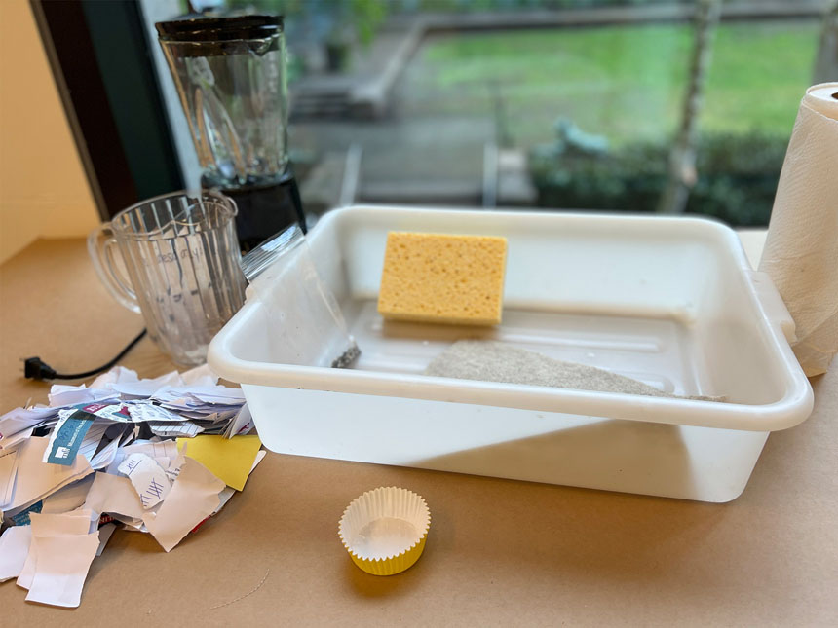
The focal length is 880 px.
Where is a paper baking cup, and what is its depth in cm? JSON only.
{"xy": [385, 530], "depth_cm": 70.7}
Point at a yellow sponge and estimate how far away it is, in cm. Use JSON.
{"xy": [443, 278], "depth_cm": 93.9}
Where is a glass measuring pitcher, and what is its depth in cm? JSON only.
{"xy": [173, 268], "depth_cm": 86.8}
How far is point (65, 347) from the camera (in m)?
0.948
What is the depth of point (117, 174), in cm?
117.9
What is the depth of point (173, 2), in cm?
122.5
